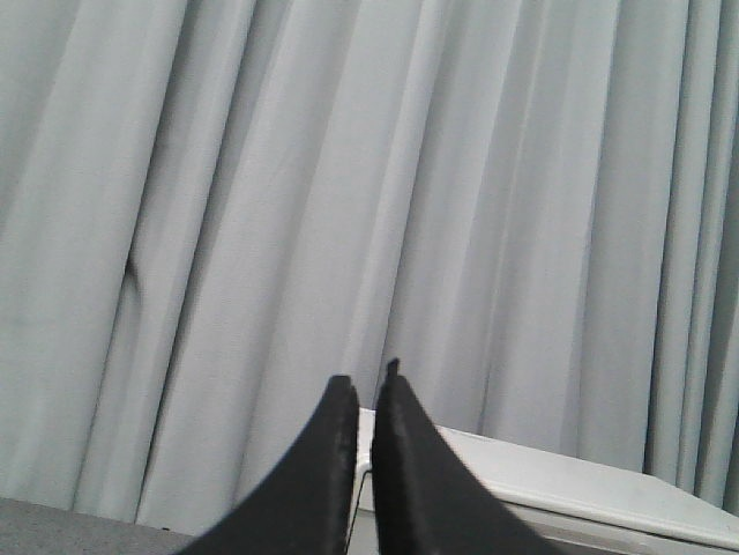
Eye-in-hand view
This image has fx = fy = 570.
- Let me know the depth of point column 706, row 162. I need it in centimeters.
- about 83.7 centimetres
- What is the distance between the camera and point column 430, row 409 (centimeters)?
- about 72.2 centimetres
- Camera-to-point column 486, row 461 range (centimeters)?
- about 46.8 centimetres
- how far away is point column 435, row 186 from the camera in this shot
I need it in centimeters.
- about 78.0 centimetres
- For the log: distance between point column 522, row 533 and point column 430, row 409 (centimeters)?
- about 68.0 centimetres
- Where along the depth axis is point column 147, row 197, counting from the camera (centimeters)?
- about 70.2 centimetres
- How far does the camera sit from point column 522, row 533 (centimeters)?
- about 6.5 centimetres
- How far does the camera sit from point column 676, row 219 (centimeters)?
- about 82.1 centimetres
